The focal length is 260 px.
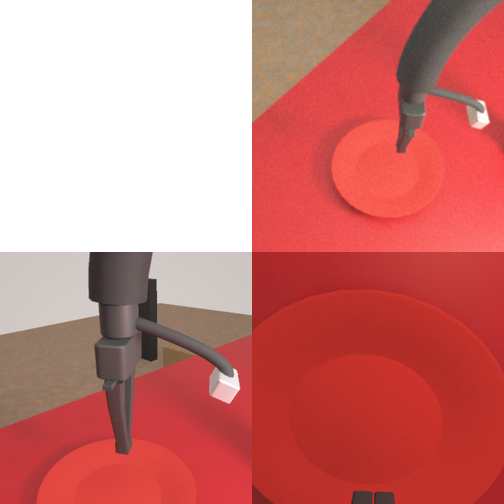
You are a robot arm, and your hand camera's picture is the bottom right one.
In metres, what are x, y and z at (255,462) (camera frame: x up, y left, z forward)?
(-0.082, 0.118, 0.250)

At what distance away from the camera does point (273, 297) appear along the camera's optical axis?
0.673ft

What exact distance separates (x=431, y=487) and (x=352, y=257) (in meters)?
0.220

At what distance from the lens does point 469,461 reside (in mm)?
243

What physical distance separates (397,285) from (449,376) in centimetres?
8.2

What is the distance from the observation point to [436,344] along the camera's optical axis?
200mm

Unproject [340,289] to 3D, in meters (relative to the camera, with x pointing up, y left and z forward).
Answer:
(0.068, 0.029, 0.201)

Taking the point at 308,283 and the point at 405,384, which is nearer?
the point at 308,283

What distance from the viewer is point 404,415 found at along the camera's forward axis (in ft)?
0.785

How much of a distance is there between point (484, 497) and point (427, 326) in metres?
0.199

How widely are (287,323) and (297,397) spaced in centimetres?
7.3

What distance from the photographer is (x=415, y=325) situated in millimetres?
193

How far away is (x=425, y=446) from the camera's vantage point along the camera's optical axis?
25.2cm

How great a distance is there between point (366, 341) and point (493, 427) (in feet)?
0.418

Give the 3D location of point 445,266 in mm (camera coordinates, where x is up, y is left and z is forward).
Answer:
(80, -49, 192)

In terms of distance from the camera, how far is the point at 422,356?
0.211m

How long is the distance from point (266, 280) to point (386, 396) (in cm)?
13.5

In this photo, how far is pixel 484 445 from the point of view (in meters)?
0.232

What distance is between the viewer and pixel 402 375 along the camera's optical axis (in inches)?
8.79
